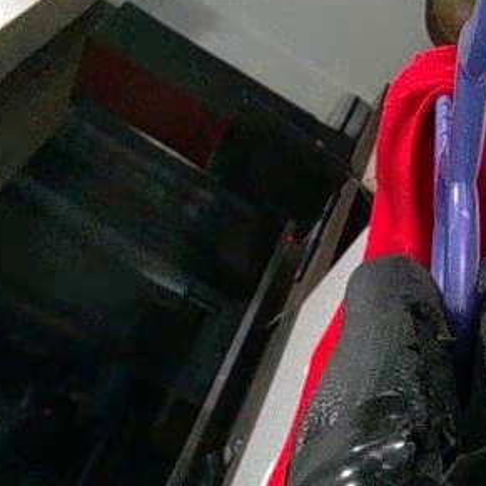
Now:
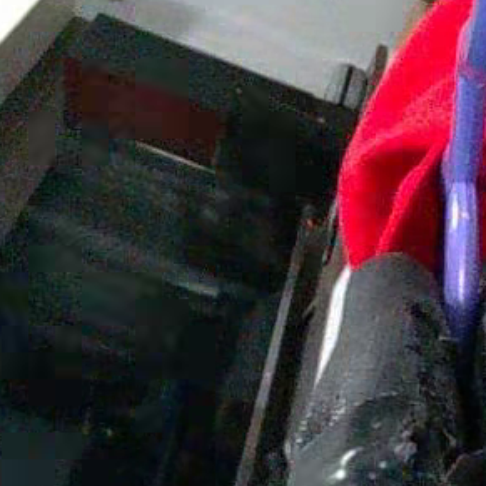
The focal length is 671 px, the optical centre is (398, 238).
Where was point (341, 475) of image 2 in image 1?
on the gripper
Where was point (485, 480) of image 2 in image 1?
on the gripper
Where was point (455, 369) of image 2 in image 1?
on the gripper
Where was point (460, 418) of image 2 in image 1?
on the gripper
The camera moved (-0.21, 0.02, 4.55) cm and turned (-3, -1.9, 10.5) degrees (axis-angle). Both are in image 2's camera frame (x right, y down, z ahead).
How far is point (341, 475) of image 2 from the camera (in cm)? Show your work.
Same point in image 1: it moves with the camera, so can't triangulate
Depth by eye ~ 5.6 cm
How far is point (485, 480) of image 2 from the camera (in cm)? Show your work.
Same point in image 1: it moves with the camera, so can't triangulate
Depth by eye ~ 6.0 cm
